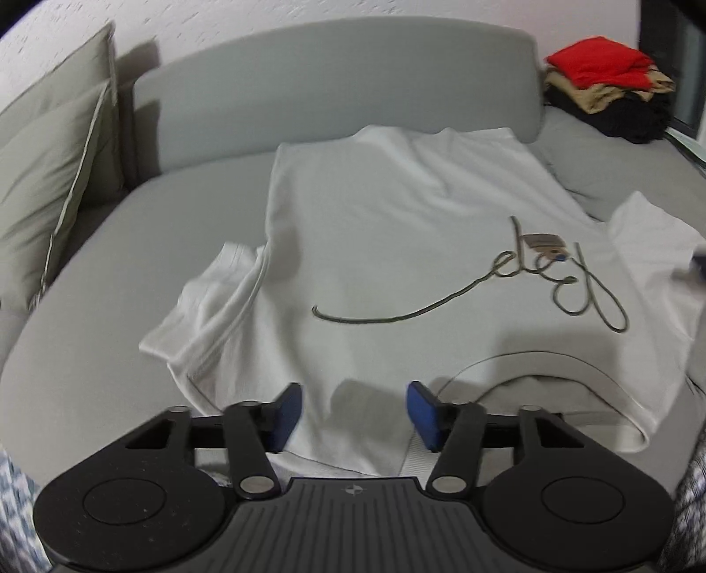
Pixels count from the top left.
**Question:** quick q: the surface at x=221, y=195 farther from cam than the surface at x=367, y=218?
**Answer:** Yes.

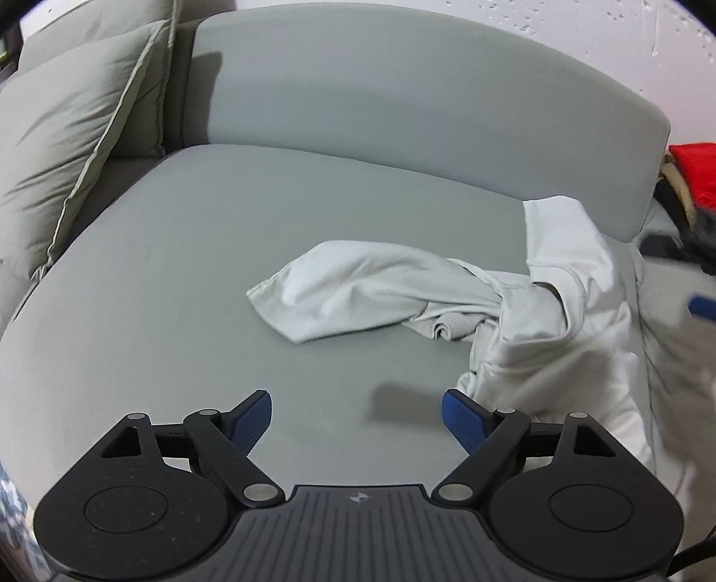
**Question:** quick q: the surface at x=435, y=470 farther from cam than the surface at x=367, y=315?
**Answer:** No.

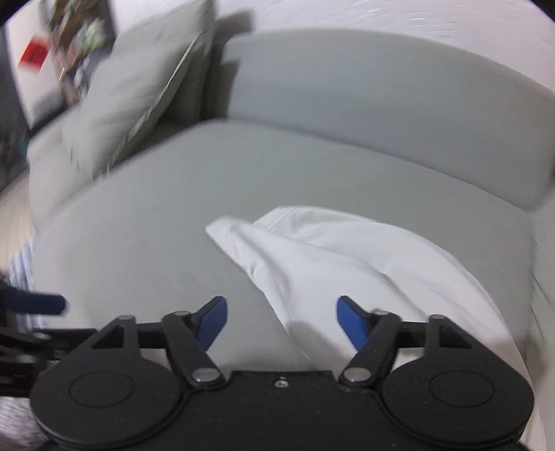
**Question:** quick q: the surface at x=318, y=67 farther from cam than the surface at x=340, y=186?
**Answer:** Yes.

